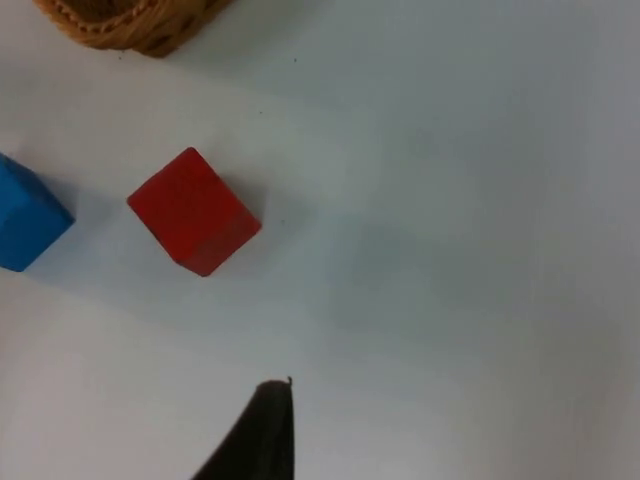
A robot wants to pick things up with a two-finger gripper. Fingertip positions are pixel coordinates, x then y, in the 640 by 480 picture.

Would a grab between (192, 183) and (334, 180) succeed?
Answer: No

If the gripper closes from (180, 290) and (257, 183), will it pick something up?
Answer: Yes

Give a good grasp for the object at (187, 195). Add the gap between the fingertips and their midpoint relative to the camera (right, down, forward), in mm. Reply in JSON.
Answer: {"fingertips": [[155, 257], [246, 180]], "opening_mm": 71, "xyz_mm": [-70, -23, 365]}

